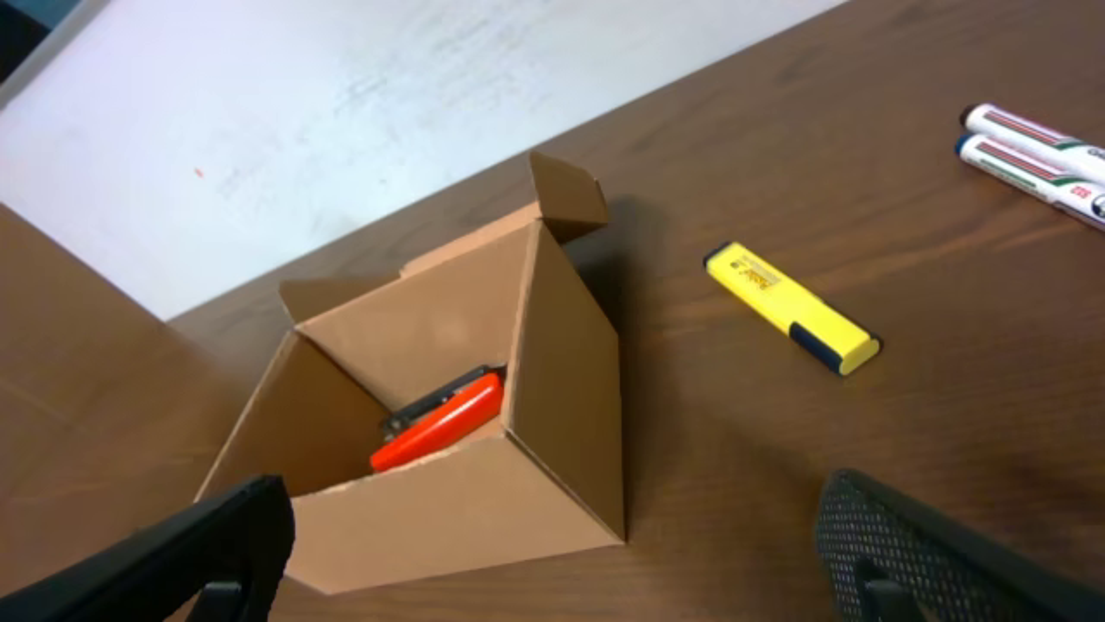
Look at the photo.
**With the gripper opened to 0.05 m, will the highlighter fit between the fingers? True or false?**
True.

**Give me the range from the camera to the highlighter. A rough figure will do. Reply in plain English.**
The camera's distance to the highlighter comes out to 0.28 m.

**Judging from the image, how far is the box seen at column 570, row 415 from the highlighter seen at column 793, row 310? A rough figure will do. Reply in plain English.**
The distance of the box from the highlighter is about 0.12 m.

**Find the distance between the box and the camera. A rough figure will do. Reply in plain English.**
In camera coordinates, the box has a depth of 0.25 m.

